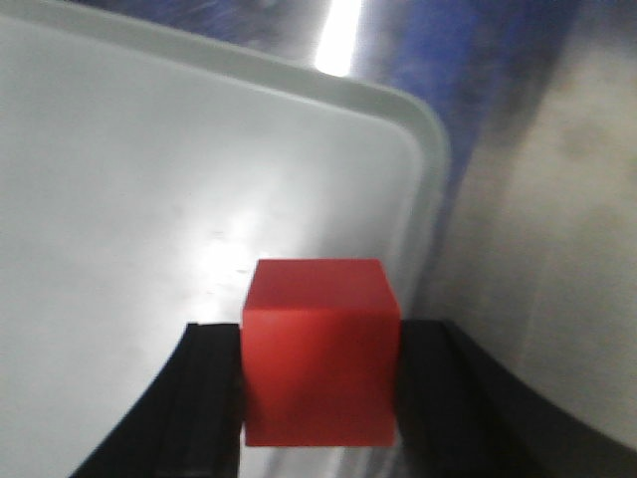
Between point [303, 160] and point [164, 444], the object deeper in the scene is point [303, 160].
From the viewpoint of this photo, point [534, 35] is 246 mm away.
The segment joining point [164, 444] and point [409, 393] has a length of 46 mm.
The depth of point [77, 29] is 235 mm.
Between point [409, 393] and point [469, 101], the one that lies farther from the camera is point [469, 101].
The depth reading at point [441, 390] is 92 mm.
